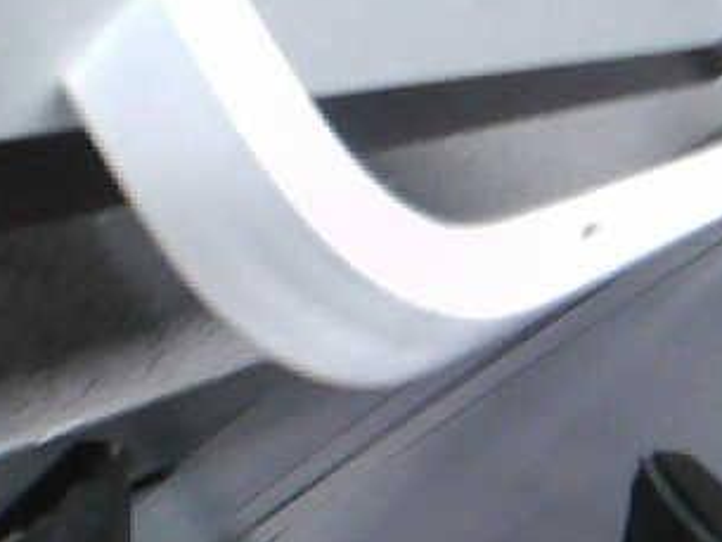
### If you stretched a string from point (181,117) straight to the white curved handle near (413,273), how long would it be? Measure in centimetres. Round it.
About 2 cm.

### What's the distance from my viewpoint to point (332,10)? Measure in centimetres. Round it.
About 10 cm.

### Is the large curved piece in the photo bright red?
No, the large curved piece is white.

### From where this photo was taken, how far away is point (43,429)? Measure in centimetres. Round it.
About 25 cm.

### Please determine how far apart point (159,197) and point (43,429) are. Measure in centimetres. Round it.
About 18 cm.

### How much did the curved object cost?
The photo can't show what the curved object cost.

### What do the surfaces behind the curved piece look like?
They are grey surfaces with dark gaps and grooves running across them.

